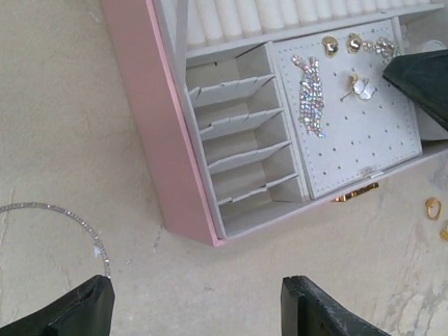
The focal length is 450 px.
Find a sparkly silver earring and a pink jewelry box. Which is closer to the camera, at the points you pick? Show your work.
Sparkly silver earring: at (312, 85), depth ≈ 27.2 cm
Pink jewelry box: at (147, 18), depth ≈ 22.8 cm
Depths: 22.8 < 27.2
Closer: pink jewelry box
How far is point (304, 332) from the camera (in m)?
0.122
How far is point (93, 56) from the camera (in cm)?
28.6
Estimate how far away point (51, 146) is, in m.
0.279
